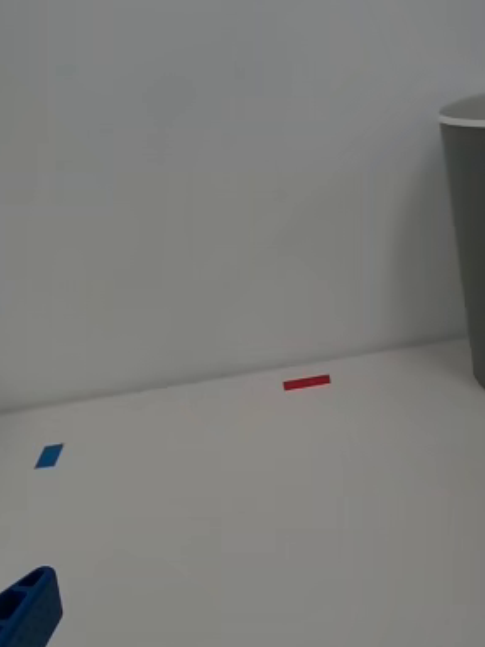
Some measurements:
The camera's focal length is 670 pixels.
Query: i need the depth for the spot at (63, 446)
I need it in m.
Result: 0.600 m.
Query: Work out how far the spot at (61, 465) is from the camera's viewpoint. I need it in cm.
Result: 57.0 cm.
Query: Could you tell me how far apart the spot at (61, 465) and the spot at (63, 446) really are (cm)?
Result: 3.3 cm.
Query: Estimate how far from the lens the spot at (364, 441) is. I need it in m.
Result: 0.520 m.
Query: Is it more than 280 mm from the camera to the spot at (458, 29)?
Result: Yes.
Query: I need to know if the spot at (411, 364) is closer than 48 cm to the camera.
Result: No.
